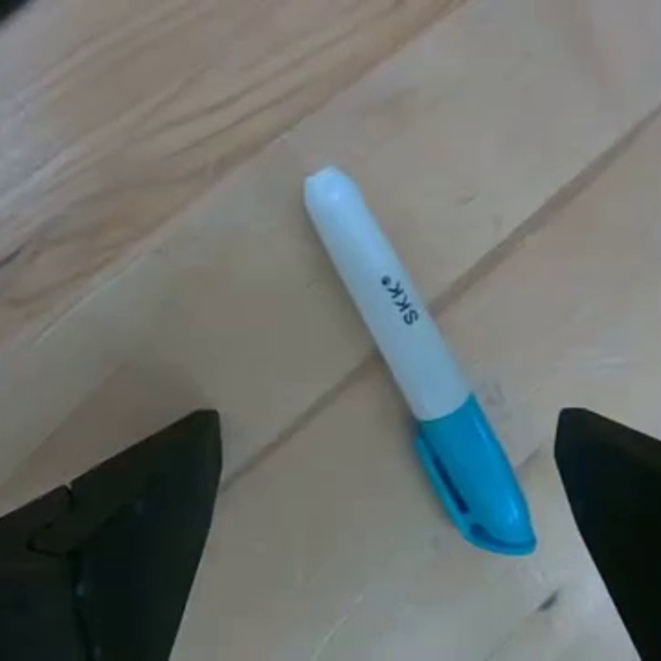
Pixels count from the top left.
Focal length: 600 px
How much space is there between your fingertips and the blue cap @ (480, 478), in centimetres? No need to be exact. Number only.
2
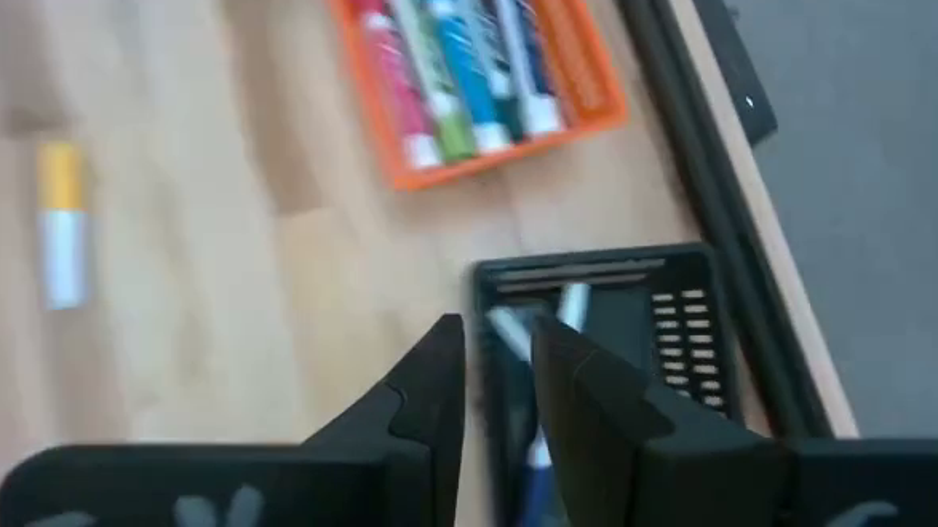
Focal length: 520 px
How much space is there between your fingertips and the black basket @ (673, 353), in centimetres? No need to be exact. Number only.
18
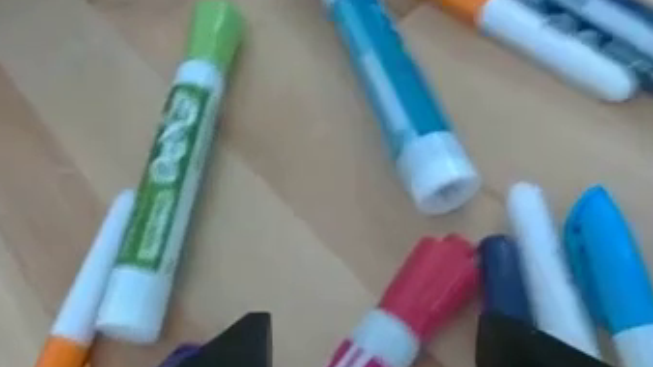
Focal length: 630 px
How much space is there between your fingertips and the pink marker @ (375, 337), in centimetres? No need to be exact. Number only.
4
